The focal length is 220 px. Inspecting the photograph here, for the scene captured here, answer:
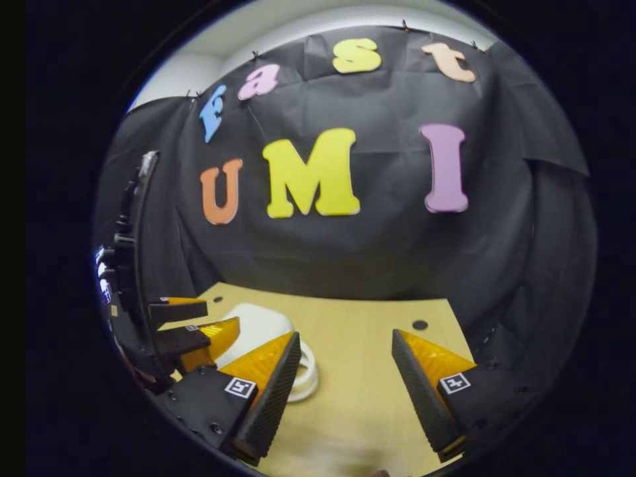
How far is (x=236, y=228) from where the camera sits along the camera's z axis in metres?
0.95

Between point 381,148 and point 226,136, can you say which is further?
point 226,136

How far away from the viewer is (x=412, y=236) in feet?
2.25

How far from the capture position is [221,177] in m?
0.91

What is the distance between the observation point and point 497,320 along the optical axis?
27.20 inches

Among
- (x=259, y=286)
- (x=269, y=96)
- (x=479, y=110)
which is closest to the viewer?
(x=479, y=110)

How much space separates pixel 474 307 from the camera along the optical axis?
70.1cm

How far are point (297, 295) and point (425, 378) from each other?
88.7cm

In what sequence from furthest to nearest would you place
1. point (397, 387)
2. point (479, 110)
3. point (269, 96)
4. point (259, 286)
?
point (259, 286) > point (269, 96) > point (479, 110) > point (397, 387)

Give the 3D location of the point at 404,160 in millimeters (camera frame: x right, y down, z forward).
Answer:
(286, -306, 617)

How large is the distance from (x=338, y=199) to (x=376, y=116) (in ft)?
1.27

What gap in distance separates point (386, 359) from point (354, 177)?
68.6cm

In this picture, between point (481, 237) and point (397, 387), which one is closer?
point (397, 387)

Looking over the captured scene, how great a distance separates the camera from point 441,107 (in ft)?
1.66

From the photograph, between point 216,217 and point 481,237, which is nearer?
point 481,237

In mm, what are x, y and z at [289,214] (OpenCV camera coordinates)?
(-117, -106, 821)

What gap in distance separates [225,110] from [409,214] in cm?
108.7

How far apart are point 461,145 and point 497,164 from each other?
0.18m

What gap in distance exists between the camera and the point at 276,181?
797 mm

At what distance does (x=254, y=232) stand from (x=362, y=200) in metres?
0.50

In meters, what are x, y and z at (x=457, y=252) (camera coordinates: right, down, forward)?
(0.528, 0.061, 0.658)

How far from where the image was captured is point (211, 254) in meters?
1.06

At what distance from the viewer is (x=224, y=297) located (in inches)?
35.93
